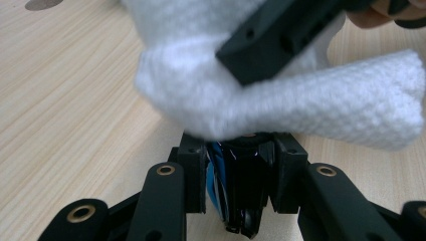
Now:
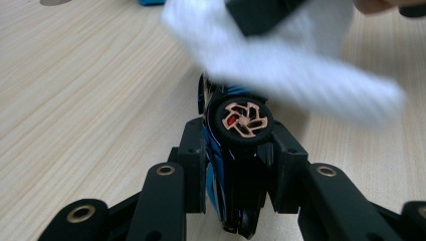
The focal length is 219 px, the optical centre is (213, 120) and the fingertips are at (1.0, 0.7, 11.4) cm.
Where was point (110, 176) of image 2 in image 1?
[100, 175]
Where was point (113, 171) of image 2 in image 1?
[103, 171]
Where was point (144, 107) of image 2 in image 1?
[129, 113]
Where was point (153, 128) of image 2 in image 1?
[138, 133]
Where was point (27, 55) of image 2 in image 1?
[11, 61]
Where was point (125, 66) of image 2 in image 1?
[110, 71]
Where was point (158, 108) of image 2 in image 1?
[143, 114]
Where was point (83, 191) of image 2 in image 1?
[75, 190]
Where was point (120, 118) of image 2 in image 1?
[105, 123]
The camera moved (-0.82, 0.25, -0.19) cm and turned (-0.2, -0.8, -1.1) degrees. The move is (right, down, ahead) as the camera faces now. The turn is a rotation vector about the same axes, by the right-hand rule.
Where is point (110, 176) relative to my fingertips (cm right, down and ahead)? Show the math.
Same point in image 1: (100, 175)
Lens distortion: small
Without the rotation = (100, 175) rotated by (0.2, 0.8, 1.1) degrees = (103, 172)
Parallax in x = 103 − 110 = -7 px, too small to triangulate
Depth by eye ≈ 14.1 cm
Right of the camera = (x − centre x) × depth / focal length = (110 − 213) × 14.1 / 219 = -6.6 cm
Down from the camera = (y − centre y) × depth / focal length = (176 − 120) × 14.1 / 219 = 3.6 cm
From the fingertips = (right, down, depth) − fingertips = (-6.6, 3.6, 14.1) − (1.0, 0.7, 11.4) = (-7.6, 2.9, 2.7) cm
Between the fingers? no
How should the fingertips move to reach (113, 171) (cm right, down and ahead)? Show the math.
Same point in image 1: (103, 171)
Lens distortion: small
Without the rotation = (103, 171) rotated by (0.2, 0.8, 1.1) degrees = (106, 168)
Parallax in x = 106 − 113 = -7 px, too small to triangulate
Depth by eye ≈ 14.2 cm
Right of the camera = (x − centre x) × depth / focal length = (113 − 213) × 14.2 / 219 = -6.5 cm
Down from the camera = (y − centre y) × depth / focal length = (171 − 120) × 14.2 / 219 = 3.3 cm
From the fingertips = (right, down, depth) − fingertips = (-6.5, 3.3, 14.2) − (1.0, 0.7, 11.4) = (-7.5, 2.6, 2.8) cm
Between the fingers? no
